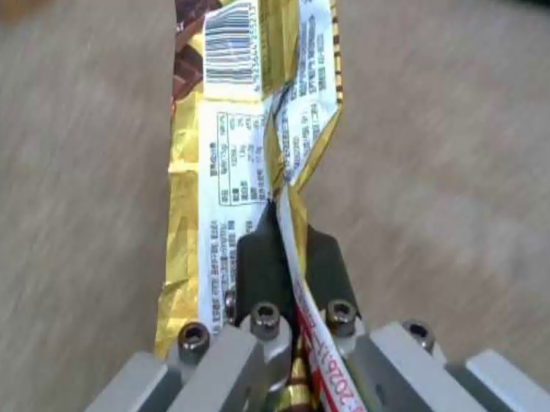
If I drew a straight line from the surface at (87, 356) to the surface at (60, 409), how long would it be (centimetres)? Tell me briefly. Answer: Looks like 2.5 centimetres.
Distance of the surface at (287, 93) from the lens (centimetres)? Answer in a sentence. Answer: It's roughly 13.9 centimetres from the lens.
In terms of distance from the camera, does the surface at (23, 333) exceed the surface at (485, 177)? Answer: no
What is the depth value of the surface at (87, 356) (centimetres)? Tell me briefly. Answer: Roughly 19.8 centimetres.
